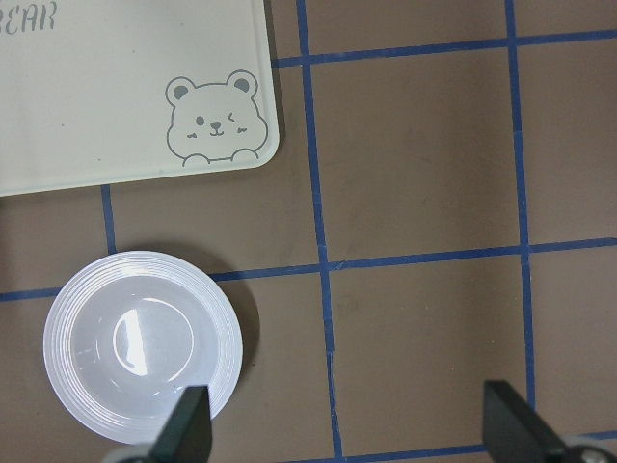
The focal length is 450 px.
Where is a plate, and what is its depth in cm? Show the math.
Location: (142, 328)
Opposite edges: (50, 379), (232, 308)
Apparent size = sqrt((232 - 50)**2 + (379 - 308)**2) = 195 px
Physical size ~ 22.1 cm
Distance from the camera = focal length * physical size / apparent size = 450 * 22.1 / 195 = 51.0 cm
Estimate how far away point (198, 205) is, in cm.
52.3
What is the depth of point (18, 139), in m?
0.513
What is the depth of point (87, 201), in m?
0.522
